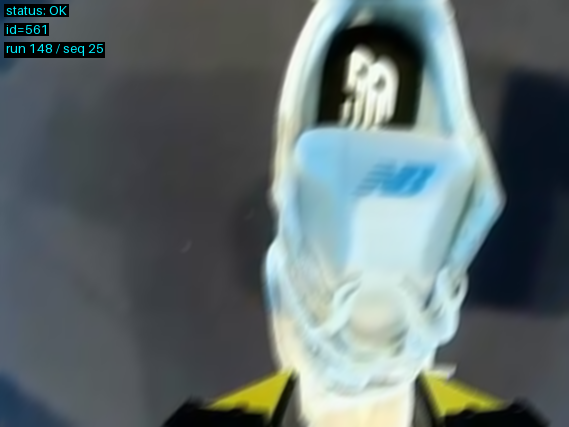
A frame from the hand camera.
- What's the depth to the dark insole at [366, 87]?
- 8 inches.
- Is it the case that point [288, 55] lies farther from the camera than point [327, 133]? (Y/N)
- Y.
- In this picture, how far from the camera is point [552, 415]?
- 9 inches.
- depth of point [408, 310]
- 6 inches.
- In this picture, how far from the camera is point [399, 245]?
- 6 inches.
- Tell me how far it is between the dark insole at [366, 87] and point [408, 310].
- 5 inches.
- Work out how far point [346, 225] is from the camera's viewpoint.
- 6 inches.
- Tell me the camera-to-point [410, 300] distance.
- 6 inches.
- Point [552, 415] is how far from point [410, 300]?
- 10 inches.
